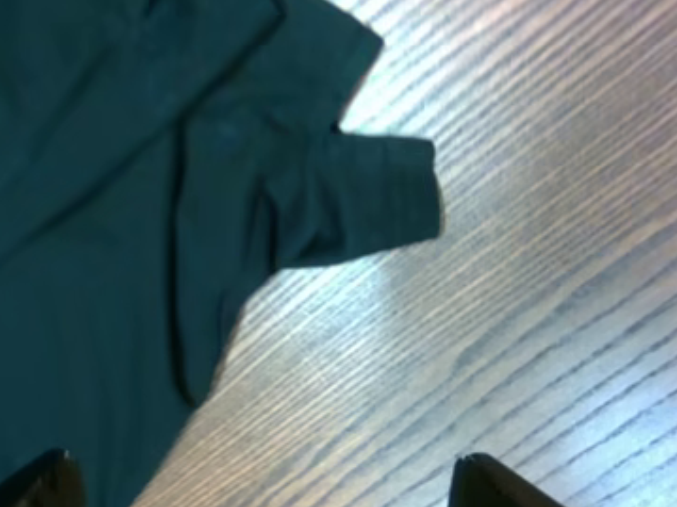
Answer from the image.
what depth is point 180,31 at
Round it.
26 cm
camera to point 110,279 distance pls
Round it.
28 cm
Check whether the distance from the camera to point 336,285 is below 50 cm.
yep
